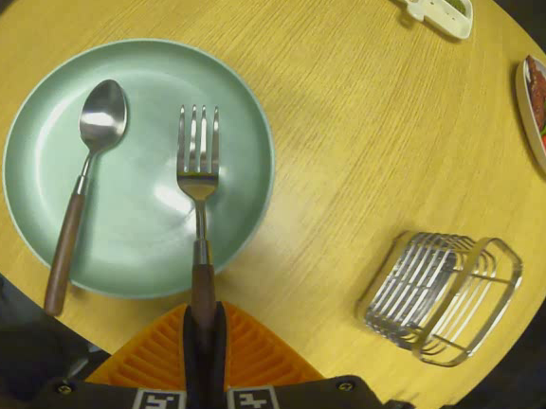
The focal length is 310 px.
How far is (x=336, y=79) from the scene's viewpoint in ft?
0.847

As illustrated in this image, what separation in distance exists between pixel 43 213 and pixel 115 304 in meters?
0.105

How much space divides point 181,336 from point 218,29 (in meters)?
0.277

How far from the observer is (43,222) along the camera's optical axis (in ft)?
0.641

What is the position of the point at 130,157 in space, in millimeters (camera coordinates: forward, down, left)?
(219, -41, 109)

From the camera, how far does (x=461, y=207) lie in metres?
0.282

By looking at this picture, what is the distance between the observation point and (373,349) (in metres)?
0.266

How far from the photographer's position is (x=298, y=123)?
0.825ft

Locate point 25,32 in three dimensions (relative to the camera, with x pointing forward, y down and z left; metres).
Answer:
(0.199, -0.211, 0.251)

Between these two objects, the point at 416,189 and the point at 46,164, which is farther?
the point at 416,189

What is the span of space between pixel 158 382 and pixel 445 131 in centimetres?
33.0

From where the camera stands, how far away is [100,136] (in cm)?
20.5

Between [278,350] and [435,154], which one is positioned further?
[435,154]

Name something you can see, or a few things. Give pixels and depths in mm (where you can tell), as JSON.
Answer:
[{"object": "fork", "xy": [198, 158], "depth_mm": 205}, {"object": "desk", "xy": [332, 115], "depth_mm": 257}, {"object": "green plate", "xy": [47, 209], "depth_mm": 200}, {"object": "wire cutlery holder", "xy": [442, 295]}, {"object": "spoon", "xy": [85, 182], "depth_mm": 200}]

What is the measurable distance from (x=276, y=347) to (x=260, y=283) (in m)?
0.142

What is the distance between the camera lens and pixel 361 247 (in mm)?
260

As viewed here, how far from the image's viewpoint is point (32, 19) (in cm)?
20.0

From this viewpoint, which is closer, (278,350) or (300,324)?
(278,350)
